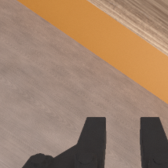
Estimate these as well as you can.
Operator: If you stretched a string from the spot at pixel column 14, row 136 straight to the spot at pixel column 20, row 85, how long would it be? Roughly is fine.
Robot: 7 inches.
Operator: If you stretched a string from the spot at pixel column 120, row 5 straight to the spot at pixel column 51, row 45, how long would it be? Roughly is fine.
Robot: 31 inches.
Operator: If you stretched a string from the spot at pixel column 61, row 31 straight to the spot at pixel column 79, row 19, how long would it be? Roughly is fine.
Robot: 3 inches.
